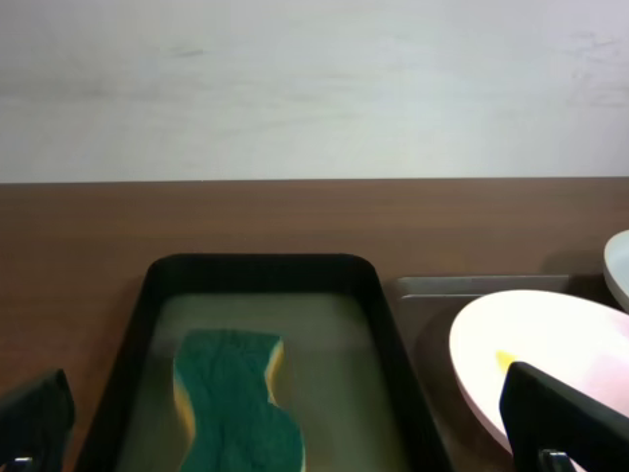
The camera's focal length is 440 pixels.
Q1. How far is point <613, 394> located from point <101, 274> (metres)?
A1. 0.43

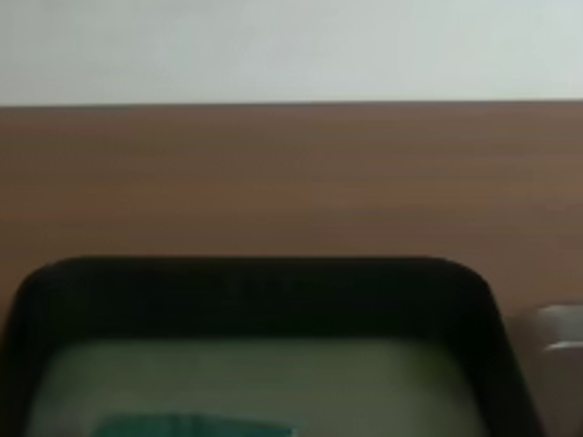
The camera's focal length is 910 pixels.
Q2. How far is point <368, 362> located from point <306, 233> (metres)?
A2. 0.12

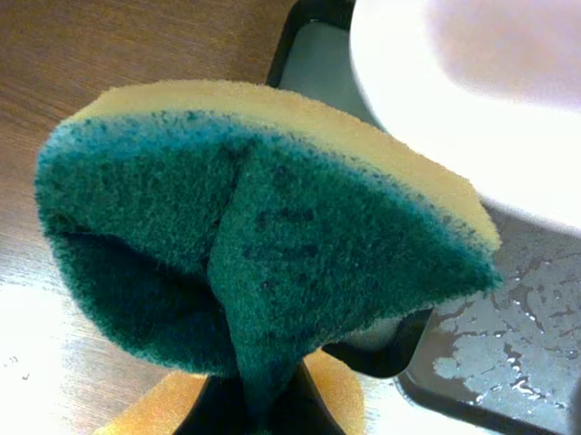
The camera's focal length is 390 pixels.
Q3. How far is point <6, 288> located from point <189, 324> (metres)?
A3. 0.37

